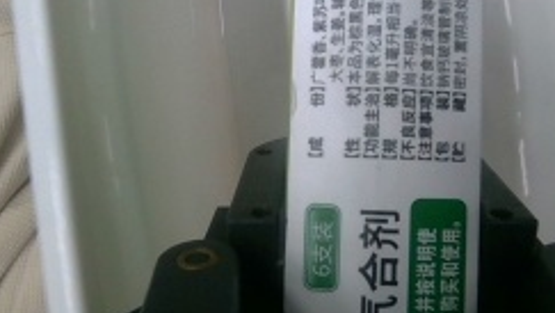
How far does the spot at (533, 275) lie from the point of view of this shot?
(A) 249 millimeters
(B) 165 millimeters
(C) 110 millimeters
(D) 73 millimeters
D
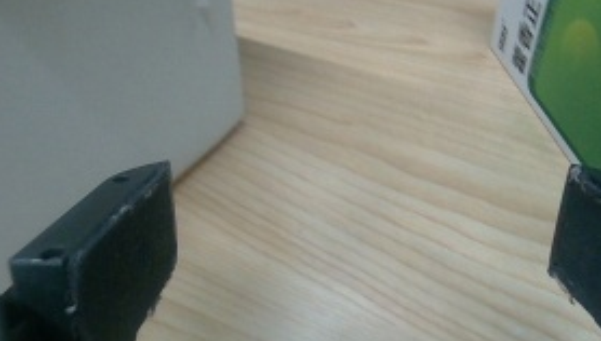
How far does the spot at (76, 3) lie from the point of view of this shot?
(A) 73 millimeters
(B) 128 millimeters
B
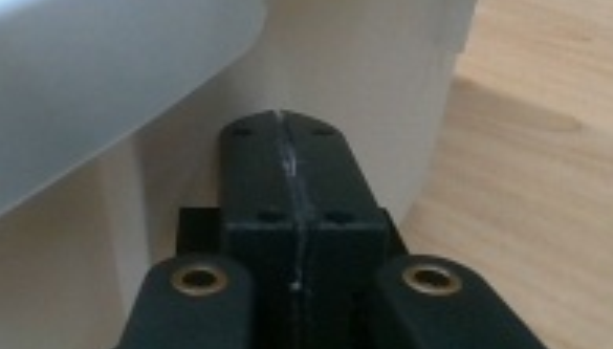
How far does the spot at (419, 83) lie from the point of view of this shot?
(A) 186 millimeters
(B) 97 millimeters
A
